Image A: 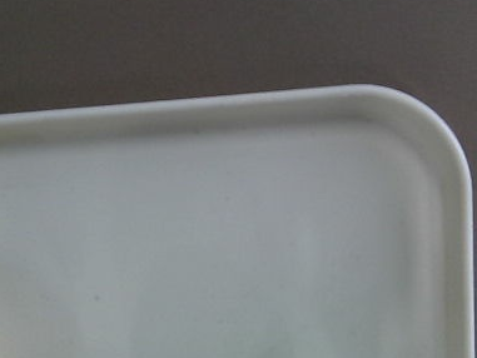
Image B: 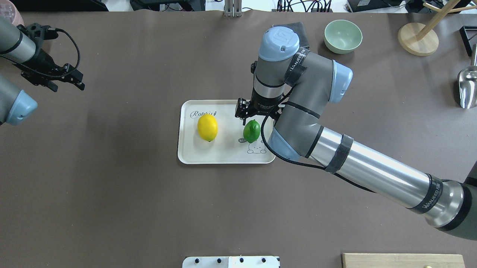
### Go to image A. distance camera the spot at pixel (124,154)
193 mm

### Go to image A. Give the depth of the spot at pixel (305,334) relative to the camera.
193 mm

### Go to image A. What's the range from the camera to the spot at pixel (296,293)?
192 mm

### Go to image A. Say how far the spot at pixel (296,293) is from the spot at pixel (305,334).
15 mm

